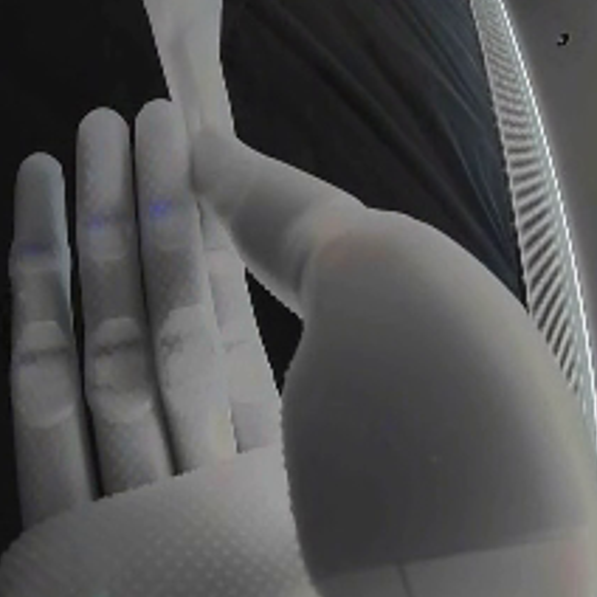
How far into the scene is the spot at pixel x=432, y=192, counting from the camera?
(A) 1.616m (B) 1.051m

B

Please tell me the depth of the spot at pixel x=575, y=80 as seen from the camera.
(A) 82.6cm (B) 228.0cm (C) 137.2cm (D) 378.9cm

C

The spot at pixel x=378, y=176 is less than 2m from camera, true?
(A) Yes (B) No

A

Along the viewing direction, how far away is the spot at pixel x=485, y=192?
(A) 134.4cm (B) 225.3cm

A

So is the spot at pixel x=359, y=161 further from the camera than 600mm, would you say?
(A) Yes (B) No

A

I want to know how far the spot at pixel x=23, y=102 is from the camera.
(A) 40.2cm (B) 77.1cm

A

